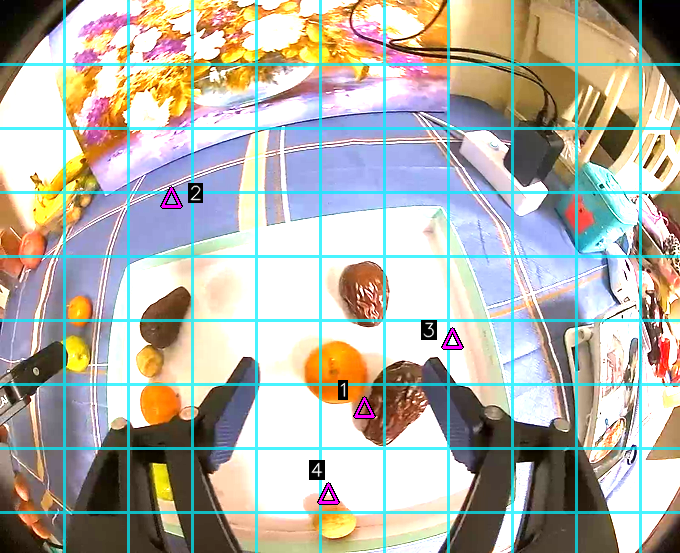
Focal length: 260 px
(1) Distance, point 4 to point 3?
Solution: roughly 14.2 cm
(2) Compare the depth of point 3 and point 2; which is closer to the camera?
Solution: point 3
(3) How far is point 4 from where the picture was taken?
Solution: roughly 13.8 cm
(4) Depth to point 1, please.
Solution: roughly 16.2 cm
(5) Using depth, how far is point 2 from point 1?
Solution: roughly 31.4 cm
